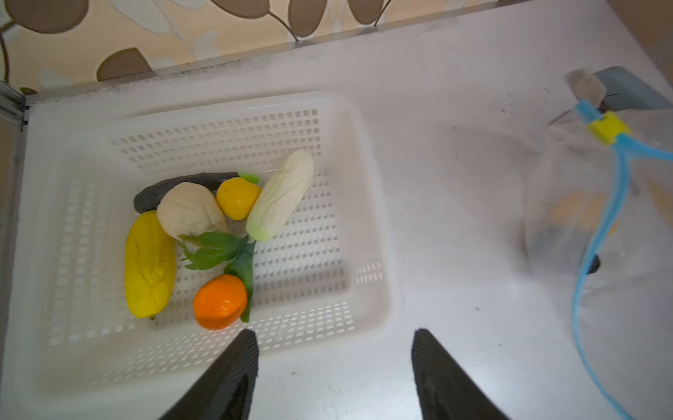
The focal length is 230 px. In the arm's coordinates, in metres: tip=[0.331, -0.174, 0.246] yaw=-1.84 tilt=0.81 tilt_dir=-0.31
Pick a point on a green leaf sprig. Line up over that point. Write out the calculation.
Green leaf sprig: pixel (215, 250)
Where the gripper would land: (327, 313)
Error right in the image ≈ -0.136 m
Error up in the image ≈ 0.070 m
Image right, in the arm's axes = (cos(yaw), sin(yaw)) = (cos(-1.84), sin(-1.84)) = (-0.266, -0.964)
Image up, in the arm's axes = (-sin(yaw), cos(yaw)) = (0.964, -0.266)
Move = error right × image right + error up × image up = -0.136 × (-0.266, -0.964) + 0.070 × (0.964, -0.266) = (0.104, 0.112) m
Target = tip + move = (0.331, -0.174) + (0.104, 0.112) = (0.435, -0.062) m
Distance to move = √(0.104² + 0.112²) = 0.153 m
Already lined up (within 0.02 m)? 0.153 ≥ 0.02, so no
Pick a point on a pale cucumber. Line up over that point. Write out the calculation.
Pale cucumber: pixel (280, 196)
Where the gripper would land: (327, 313)
Error right in the image ≈ -0.062 m
Error up in the image ≈ 0.137 m
Image right, in the arm's axes = (cos(yaw), sin(yaw)) = (cos(-1.84), sin(-1.84)) = (-0.266, -0.964)
Image up, in the arm's axes = (-sin(yaw), cos(yaw)) = (0.964, -0.266)
Move = error right × image right + error up × image up = -0.062 × (-0.266, -0.964) + 0.137 × (0.964, -0.266) = (0.149, 0.023) m
Target = tip + move = (0.331, -0.174) + (0.149, 0.023) = (0.480, -0.151) m
Distance to move = √(0.149² + 0.023²) = 0.151 m
Already lined up (within 0.02 m)? 0.151 ≥ 0.02, so no
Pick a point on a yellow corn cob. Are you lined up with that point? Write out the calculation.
Yellow corn cob: pixel (149, 265)
Where the gripper would land: (327, 313)
Error right in the image ≈ -0.215 m
Error up in the image ≈ 0.055 m
Image right, in the arm's axes = (cos(yaw), sin(yaw)) = (cos(-1.84), sin(-1.84)) = (-0.266, -0.964)
Image up, in the arm's axes = (-sin(yaw), cos(yaw)) = (0.964, -0.266)
Move = error right × image right + error up × image up = -0.215 × (-0.266, -0.964) + 0.055 × (0.964, -0.266) = (0.110, 0.193) m
Target = tip + move = (0.331, -0.174) + (0.110, 0.193) = (0.441, 0.019) m
Distance to move = √(0.110² + 0.193²) = 0.222 m
Lined up (within 0.02 m)? 0.222 ≥ 0.02, so no
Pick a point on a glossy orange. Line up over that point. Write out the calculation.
Glossy orange: pixel (220, 302)
Where the gripper would land: (327, 313)
Error right in the image ≈ -0.123 m
Error up in the image ≈ 0.015 m
Image right, in the arm's axes = (cos(yaw), sin(yaw)) = (cos(-1.84), sin(-1.84)) = (-0.266, -0.964)
Image up, in the arm's axes = (-sin(yaw), cos(yaw)) = (0.964, -0.266)
Move = error right × image right + error up × image up = -0.123 × (-0.266, -0.964) + 0.015 × (0.964, -0.266) = (0.047, 0.115) m
Target = tip + move = (0.331, -0.174) + (0.047, 0.115) = (0.378, -0.059) m
Distance to move = √(0.047² + 0.115²) = 0.124 m
Already lined up (within 0.02 m)? 0.124 ≥ 0.02, so no
